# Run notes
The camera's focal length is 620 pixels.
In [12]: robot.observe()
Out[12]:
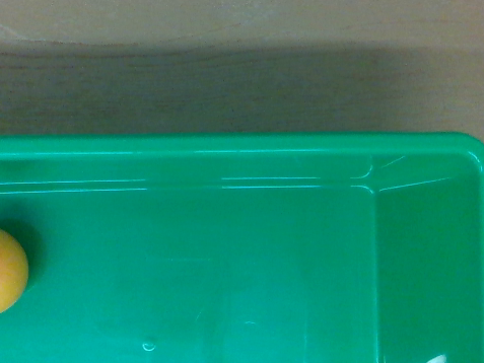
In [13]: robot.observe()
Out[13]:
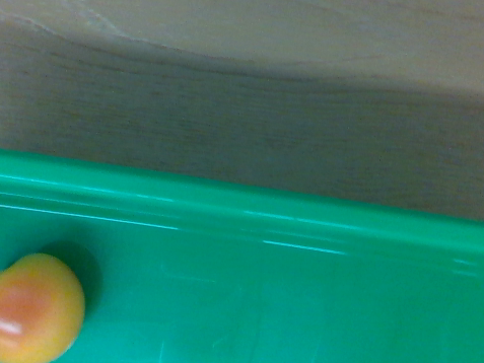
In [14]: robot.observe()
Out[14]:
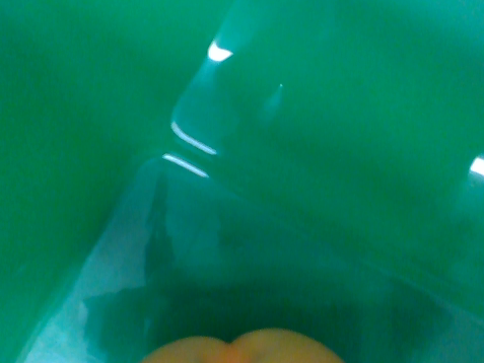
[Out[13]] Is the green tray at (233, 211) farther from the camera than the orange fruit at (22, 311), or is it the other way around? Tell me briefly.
The orange fruit.

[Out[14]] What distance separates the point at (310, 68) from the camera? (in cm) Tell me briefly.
Close to 17.2cm.

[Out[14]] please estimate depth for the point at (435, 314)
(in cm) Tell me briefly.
16.8cm.

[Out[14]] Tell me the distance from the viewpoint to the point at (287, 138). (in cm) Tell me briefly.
Looks like 17.2cm.

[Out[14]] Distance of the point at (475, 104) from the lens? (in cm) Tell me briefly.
Somewhere near 17.1cm.

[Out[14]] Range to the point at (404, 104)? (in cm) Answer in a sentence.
I'd say 17.1cm.

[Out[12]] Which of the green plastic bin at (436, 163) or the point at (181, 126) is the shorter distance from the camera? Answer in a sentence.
That's the green plastic bin at (436, 163).

